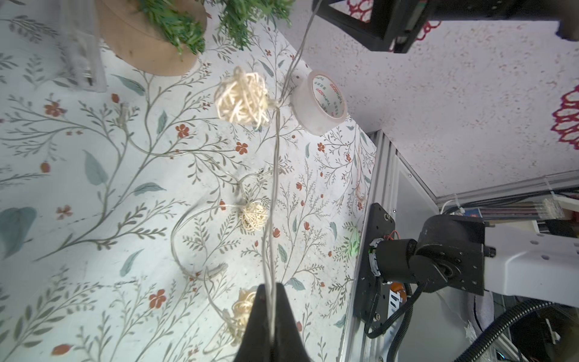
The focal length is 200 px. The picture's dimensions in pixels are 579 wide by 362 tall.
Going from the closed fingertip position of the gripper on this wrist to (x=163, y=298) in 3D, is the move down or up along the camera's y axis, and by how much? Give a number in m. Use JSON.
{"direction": "down", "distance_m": 0.051}

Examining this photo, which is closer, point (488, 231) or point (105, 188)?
point (105, 188)

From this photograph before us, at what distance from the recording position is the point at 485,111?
40.3cm

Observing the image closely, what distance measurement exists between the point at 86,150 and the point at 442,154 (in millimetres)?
665

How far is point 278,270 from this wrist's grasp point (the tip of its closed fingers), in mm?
166

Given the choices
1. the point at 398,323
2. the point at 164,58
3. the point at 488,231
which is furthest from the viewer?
the point at 398,323

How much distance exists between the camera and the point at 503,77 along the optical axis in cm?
35.8

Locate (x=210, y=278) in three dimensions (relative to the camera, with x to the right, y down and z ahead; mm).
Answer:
(-67, 95, 209)

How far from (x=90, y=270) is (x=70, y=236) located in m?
0.03

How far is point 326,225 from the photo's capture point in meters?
0.32

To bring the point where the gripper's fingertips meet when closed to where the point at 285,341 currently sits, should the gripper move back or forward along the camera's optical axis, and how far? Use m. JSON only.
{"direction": "back", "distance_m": 0.033}

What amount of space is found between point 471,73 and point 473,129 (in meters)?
0.12

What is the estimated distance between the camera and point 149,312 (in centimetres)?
17.6

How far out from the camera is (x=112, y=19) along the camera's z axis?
7.41 inches

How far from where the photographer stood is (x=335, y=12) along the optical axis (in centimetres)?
20.4

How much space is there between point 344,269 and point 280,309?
277 mm

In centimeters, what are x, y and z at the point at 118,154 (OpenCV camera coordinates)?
(-15.1, -2.3, 19.5)

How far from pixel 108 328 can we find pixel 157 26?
0.834 ft

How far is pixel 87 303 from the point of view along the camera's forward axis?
0.517 feet

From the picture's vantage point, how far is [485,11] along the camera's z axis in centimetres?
13.8

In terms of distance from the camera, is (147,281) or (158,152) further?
(158,152)

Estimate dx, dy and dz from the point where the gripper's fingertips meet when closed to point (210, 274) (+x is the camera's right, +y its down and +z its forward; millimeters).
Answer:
(-68, 42, 114)

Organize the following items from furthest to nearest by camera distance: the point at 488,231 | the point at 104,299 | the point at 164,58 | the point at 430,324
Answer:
the point at 430,324, the point at 488,231, the point at 164,58, the point at 104,299

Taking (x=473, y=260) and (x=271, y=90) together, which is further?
(x=271, y=90)

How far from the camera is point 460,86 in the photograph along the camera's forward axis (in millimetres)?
392

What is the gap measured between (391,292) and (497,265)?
0.16 metres

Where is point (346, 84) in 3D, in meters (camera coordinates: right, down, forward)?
(0.167, -0.210, 0.474)
